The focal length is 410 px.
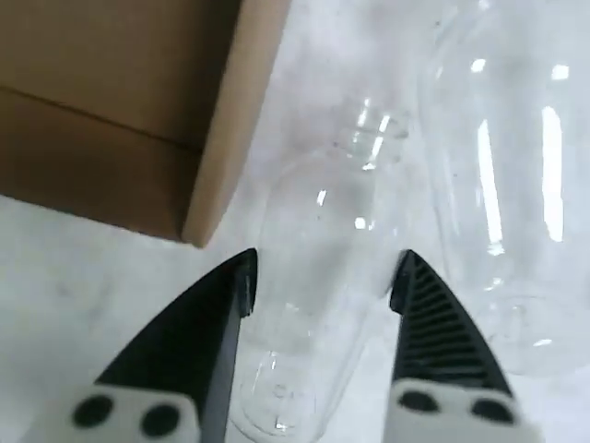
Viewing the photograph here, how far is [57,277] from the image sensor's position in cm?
16.6

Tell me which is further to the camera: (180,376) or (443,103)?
(443,103)

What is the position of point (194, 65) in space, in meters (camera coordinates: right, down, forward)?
(-0.035, -0.049, 0.131)

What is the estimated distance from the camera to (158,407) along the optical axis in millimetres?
74

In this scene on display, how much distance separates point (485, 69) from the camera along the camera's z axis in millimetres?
135

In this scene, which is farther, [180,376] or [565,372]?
[565,372]

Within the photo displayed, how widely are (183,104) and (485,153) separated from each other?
0.103 meters

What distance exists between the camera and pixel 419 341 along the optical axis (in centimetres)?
9.7

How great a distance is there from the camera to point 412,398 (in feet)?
0.258

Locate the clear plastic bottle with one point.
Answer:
(323, 258)

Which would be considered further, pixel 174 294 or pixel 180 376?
pixel 174 294

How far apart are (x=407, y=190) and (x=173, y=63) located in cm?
8.9

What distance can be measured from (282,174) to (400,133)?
4.4 cm

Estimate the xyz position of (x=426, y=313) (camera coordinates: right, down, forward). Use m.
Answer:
(0.031, 0.024, 0.107)

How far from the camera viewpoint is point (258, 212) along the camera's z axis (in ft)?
0.510

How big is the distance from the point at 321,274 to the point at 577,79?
109 millimetres

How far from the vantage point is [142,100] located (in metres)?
0.134

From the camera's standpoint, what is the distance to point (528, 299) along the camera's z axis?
0.167 metres
